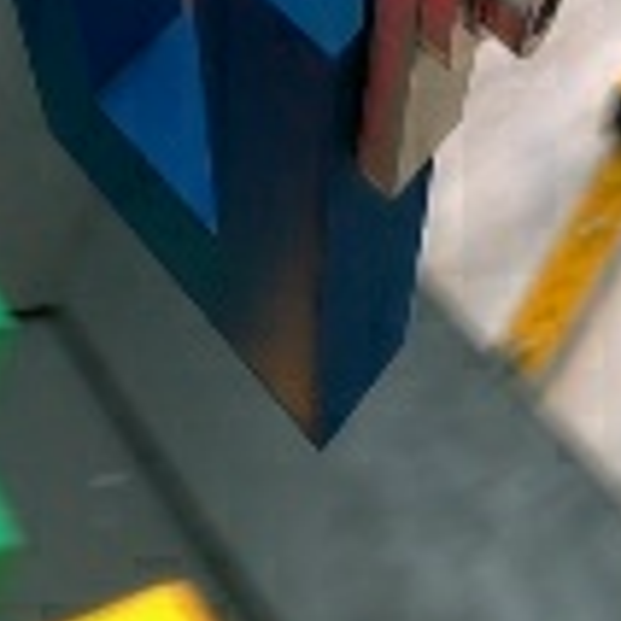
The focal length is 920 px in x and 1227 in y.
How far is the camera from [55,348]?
2.044ft

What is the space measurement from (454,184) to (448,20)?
0.612 m

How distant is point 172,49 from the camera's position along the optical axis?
20.6 centimetres

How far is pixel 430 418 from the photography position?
600 mm

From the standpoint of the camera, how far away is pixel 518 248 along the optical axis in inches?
27.22

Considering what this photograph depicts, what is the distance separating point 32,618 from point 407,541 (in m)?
0.226

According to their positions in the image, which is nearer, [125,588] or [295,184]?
[295,184]

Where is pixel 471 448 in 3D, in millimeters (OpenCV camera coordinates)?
(101, 64, 591)

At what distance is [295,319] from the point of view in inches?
6.77

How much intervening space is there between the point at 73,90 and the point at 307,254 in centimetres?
7.8

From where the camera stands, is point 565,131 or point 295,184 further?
point 565,131

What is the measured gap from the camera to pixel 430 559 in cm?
56.3

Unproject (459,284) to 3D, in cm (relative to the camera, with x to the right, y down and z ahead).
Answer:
(11.4, -1.6, 71.4)

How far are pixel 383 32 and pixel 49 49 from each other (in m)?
0.108

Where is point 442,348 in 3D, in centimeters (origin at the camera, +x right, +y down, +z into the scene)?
(8.7, 1.8, 61.9)

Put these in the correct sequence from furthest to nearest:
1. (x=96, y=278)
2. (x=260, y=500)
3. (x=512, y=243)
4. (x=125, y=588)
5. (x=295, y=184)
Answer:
(x=512, y=243), (x=96, y=278), (x=260, y=500), (x=125, y=588), (x=295, y=184)

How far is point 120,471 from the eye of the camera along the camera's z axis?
1.888 ft

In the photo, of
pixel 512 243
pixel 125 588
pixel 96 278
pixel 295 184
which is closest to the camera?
pixel 295 184

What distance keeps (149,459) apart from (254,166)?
0.463 m

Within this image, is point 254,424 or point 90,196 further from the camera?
point 90,196

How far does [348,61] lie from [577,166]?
0.576 m

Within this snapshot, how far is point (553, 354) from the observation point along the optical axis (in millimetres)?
665

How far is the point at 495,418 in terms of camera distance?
1.959 ft
